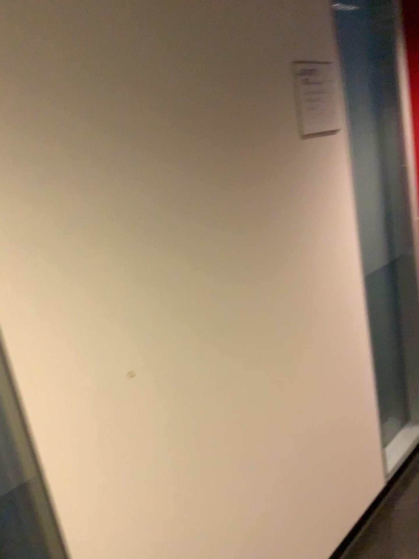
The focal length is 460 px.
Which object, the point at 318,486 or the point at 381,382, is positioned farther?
the point at 381,382

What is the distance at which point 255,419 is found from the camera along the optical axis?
1294mm

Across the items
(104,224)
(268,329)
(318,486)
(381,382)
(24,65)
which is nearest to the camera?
(24,65)

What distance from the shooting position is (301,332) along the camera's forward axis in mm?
1428

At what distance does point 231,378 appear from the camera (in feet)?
4.01

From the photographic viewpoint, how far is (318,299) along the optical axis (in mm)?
1485

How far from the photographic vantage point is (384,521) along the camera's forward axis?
1821mm

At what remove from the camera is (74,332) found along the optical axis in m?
0.91

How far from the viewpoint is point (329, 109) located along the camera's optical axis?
4.88 ft

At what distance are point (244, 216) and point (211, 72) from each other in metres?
0.36

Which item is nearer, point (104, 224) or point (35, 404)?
point (35, 404)

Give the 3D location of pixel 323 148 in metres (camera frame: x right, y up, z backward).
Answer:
(0.36, 0.40, -1.47)

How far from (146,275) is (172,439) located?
0.39m

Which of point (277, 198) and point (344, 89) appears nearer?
point (277, 198)

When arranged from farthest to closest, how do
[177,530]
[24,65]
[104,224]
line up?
[177,530]
[104,224]
[24,65]

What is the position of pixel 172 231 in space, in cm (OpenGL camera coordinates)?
(-8, 10, -107)

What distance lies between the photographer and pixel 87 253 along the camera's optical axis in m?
0.92

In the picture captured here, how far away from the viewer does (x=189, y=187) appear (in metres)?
1.10

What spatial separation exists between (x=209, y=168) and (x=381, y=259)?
3.42ft

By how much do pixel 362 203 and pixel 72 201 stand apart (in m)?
1.24

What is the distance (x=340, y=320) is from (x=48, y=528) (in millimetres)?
1084

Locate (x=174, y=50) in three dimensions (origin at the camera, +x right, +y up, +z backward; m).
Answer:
(-0.08, 0.50, -1.05)

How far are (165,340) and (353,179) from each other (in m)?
1.01
